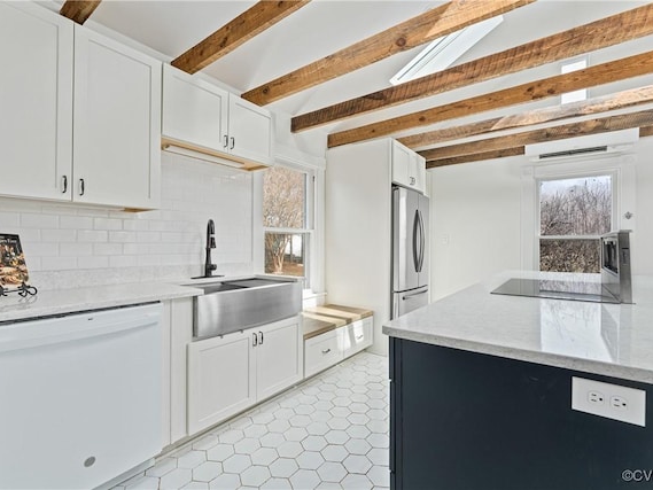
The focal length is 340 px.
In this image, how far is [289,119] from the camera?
3552 millimetres

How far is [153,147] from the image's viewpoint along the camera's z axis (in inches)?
81.0

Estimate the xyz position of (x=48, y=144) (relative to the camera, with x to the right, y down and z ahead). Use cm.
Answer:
(-134, -49, 165)

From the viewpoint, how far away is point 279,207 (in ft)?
11.5

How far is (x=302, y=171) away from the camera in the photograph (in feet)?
12.5

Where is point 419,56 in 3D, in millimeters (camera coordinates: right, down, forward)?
(908, -1839, 3342)

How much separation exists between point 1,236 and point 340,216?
2856 millimetres

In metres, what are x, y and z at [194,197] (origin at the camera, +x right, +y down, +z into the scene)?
(-1.02, -0.36, 2.64)

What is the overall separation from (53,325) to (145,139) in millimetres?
1138

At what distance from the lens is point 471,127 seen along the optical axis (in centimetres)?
360

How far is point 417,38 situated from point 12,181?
2.20 m

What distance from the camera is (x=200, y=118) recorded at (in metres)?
2.28

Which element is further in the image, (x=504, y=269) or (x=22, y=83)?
(x=504, y=269)

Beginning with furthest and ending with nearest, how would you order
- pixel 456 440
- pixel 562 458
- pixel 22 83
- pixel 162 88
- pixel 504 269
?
pixel 504 269 → pixel 162 88 → pixel 22 83 → pixel 456 440 → pixel 562 458

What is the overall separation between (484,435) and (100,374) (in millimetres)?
1587

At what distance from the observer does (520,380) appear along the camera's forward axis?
0.97 m

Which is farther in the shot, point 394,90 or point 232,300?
point 394,90

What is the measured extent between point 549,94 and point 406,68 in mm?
1362

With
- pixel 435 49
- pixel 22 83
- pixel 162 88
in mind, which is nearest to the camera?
pixel 22 83

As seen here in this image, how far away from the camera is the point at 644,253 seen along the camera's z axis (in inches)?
151

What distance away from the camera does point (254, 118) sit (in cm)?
266

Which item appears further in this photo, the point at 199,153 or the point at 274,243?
the point at 274,243

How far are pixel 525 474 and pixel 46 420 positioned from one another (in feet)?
5.75
